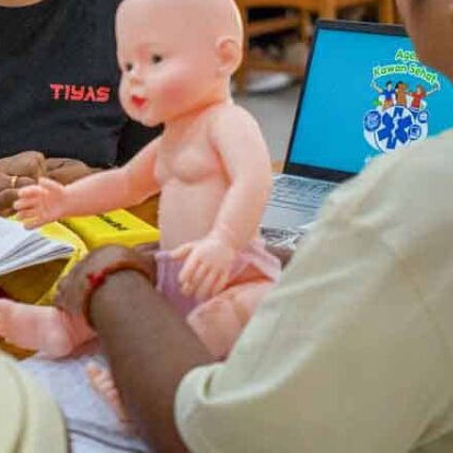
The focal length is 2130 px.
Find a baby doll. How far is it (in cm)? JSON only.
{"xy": [174, 166], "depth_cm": 178.1}
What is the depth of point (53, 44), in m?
2.401
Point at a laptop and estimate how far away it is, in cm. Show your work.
Location: (353, 115)
Edge pixels: (264, 235), (410, 39)
Apparent size = sqrt((410 - 264)^2 + (235 - 39)^2) = 244 px
Physical size: about 26.4 cm
Depth = focal length * physical size / apparent size = 2130 * 26.4 / 244 = 230.5 cm
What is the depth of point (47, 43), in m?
2.398
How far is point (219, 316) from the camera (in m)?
1.718
